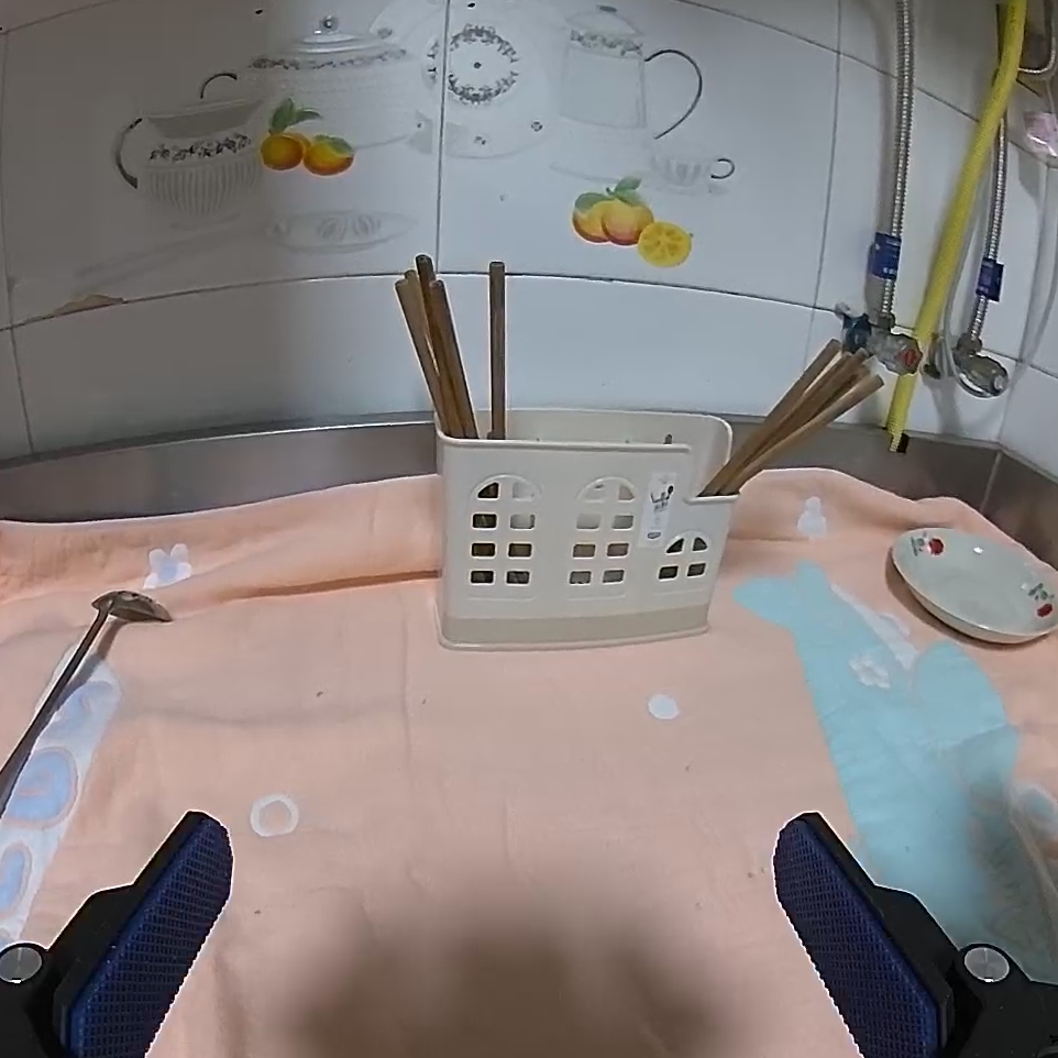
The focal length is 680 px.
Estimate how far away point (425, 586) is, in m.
0.501
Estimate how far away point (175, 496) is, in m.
0.461
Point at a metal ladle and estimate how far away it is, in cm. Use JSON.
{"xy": [120, 605], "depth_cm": 40.5}
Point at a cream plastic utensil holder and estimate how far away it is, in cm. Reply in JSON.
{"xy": [579, 535], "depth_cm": 40.6}
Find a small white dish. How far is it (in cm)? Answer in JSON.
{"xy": [976, 585], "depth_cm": 53.7}
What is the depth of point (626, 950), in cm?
26.6
